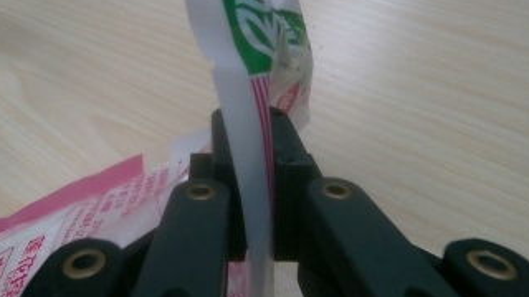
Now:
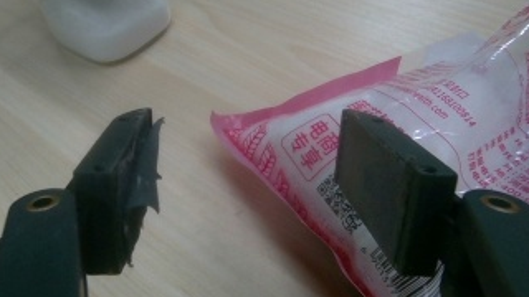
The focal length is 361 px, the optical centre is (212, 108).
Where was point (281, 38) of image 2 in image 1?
[88, 108]
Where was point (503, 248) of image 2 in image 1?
on the gripper
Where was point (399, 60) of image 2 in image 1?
[134, 160]
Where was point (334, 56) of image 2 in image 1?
[136, 129]
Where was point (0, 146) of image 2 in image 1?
out of view
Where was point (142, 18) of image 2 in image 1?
out of view
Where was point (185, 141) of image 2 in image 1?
out of view
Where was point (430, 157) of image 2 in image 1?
on the gripper
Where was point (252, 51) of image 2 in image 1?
[52, 126]
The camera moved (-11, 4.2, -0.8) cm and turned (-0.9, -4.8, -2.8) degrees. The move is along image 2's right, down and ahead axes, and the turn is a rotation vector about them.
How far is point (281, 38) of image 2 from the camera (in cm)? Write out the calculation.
Match in image 1: (88, 108)
Lens distortion: small
With the camera's turn undone = (88, 108) rotated by (0.9, 4.8, 2.8) degrees = (121, 97)
Shift in x = 121 - 281 = -160 px
Pixels from centre = 121 - 212 = -91 px
Depth = (focal length * move right - pixels from centre * move ahead) / shift = (361 * (-11) - (-91) * (-0.8)) / (-160) = (-3971 - 72.8) / (-160) = -4043.8 / (-160) = 25.3 cm
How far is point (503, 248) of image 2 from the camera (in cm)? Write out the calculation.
Match in image 1: it moves with the camera, so can't triangulate
Depth ~ 5.3 cm
